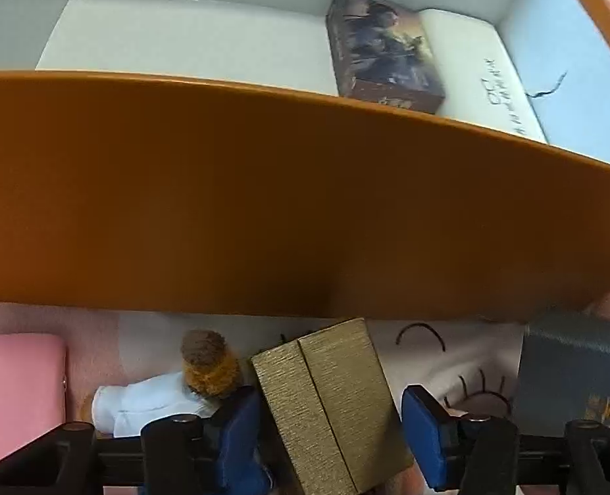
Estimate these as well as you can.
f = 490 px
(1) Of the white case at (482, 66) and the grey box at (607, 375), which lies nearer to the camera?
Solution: The grey box is in front.
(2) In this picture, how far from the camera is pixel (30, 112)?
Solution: It's 0.093m away.
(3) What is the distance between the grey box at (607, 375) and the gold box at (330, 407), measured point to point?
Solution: Estimated: 0.105m.
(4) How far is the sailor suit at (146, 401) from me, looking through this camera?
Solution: 0.159m, roughly.
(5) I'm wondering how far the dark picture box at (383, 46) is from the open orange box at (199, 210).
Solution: It comes to 0.197m.
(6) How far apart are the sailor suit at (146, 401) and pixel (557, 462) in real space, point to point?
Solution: Close to 0.131m.
